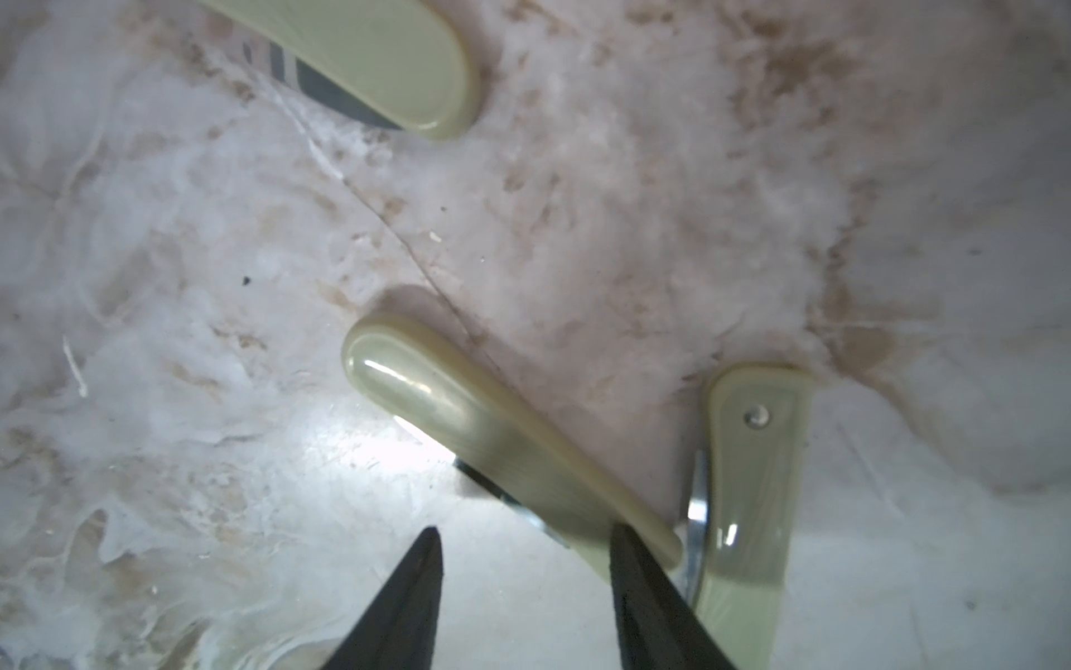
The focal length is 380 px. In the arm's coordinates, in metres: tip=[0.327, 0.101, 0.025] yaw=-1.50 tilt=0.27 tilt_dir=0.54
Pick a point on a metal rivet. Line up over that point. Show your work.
Metal rivet: pixel (756, 417)
Spot straight below the gripper: (532, 532)
Error right in the image ≈ 0.052 m
Error up in the image ≈ 0.033 m
Image right, in the arm's axes = (cos(yaw), sin(yaw)) = (cos(-1.50), sin(-1.50)) = (0.071, -0.997)
Image up, in the arm's axes = (-sin(yaw), cos(yaw)) = (0.997, 0.071)
Move = error right × image right + error up × image up = 0.052 × (0.071, -0.997) + 0.033 × (0.997, 0.071) = (0.037, -0.050) m
New position = tip + move = (0.327, 0.101) + (0.037, -0.050) = (0.364, 0.051) m
Length of the move = √(0.037² + (-0.050)²) = 0.062 m
Lined up to begin with (within 0.02 m)? 0.062 ≥ 0.02, so no
